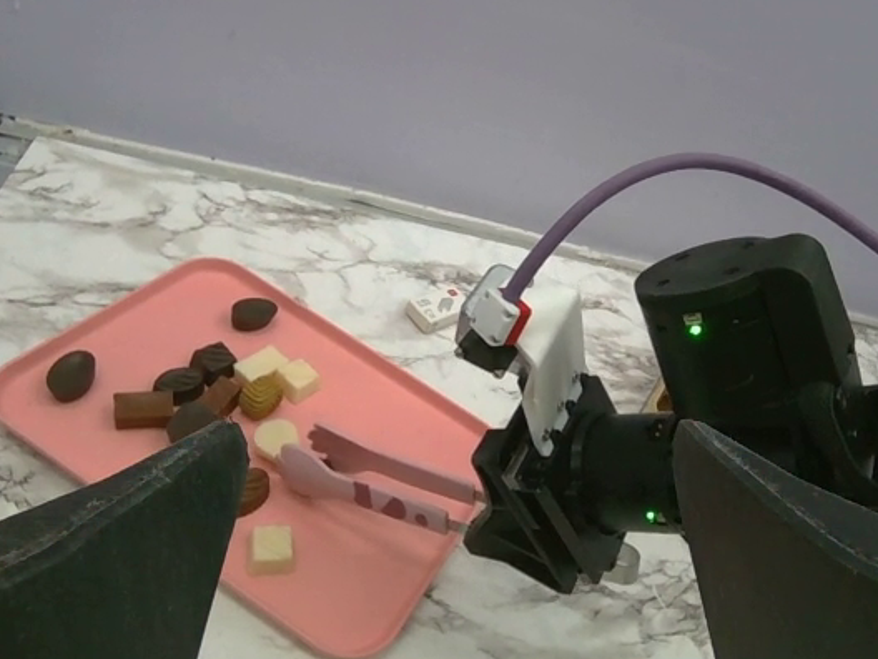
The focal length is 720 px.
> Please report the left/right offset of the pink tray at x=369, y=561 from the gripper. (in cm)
left 7.1
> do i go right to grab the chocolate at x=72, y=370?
Nope.
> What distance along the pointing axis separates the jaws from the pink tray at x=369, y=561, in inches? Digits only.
4.4
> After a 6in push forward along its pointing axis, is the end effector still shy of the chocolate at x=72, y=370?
Yep.
